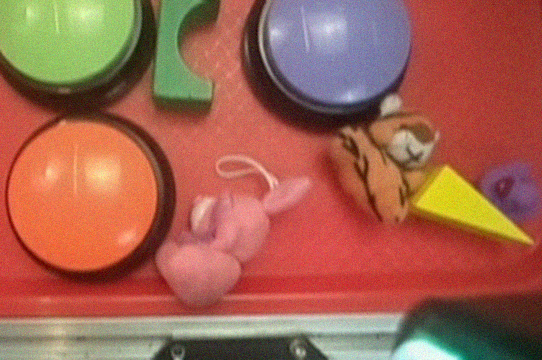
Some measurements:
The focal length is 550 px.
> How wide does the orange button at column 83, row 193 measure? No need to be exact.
3 in
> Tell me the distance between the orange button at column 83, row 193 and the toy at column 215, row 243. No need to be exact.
3 in
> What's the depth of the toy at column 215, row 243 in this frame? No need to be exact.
10 in
